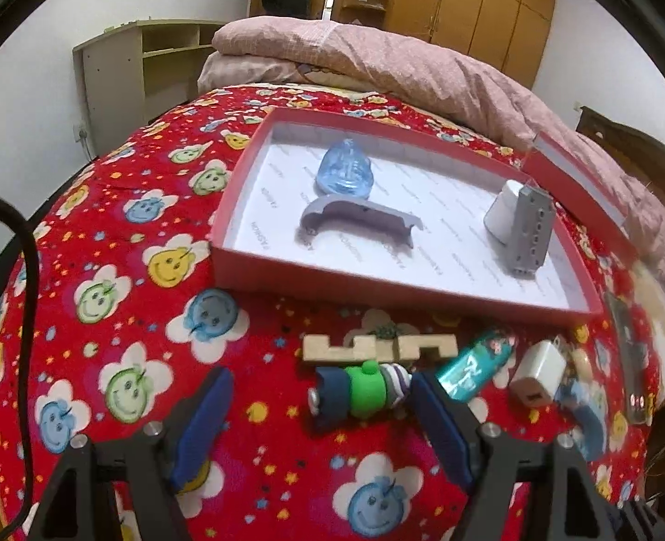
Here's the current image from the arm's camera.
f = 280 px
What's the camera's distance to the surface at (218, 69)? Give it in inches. approx. 22.9 inches
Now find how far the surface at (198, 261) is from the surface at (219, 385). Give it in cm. approx. 7.9 centimeters
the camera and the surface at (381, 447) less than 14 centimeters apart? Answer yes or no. yes
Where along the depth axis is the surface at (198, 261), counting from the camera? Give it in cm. approx. 14.7 centimeters
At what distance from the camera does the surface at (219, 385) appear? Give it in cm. approx. 9.5 centimeters
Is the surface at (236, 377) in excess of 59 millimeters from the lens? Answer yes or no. yes
